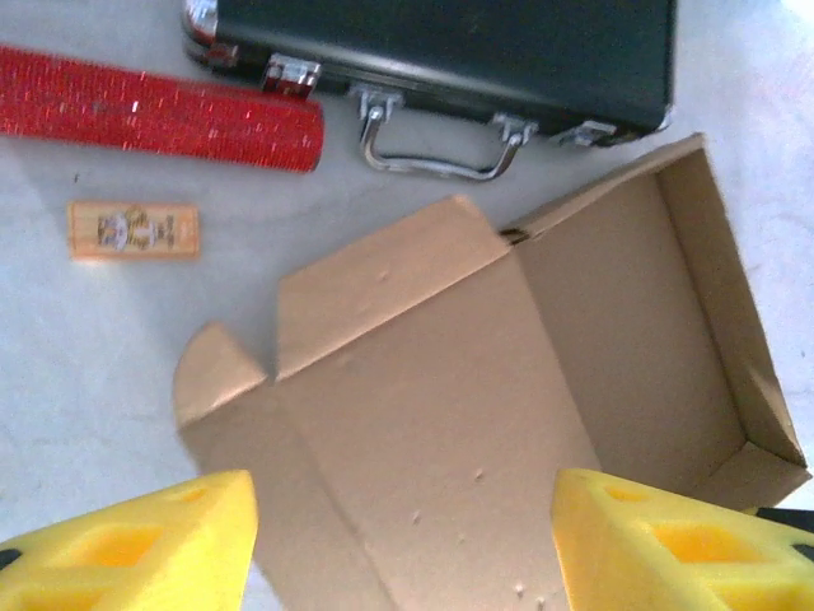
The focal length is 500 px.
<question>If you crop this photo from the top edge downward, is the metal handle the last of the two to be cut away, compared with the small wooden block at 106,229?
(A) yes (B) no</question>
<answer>(B) no</answer>
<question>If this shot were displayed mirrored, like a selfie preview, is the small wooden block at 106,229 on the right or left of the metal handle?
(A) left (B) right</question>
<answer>(B) right</answer>
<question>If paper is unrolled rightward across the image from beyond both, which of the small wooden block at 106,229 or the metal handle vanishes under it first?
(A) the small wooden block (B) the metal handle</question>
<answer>(A) the small wooden block</answer>
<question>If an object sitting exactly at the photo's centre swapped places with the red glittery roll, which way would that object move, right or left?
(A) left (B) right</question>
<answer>(A) left</answer>
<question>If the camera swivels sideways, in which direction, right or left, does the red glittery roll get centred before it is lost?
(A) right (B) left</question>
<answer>(B) left</answer>
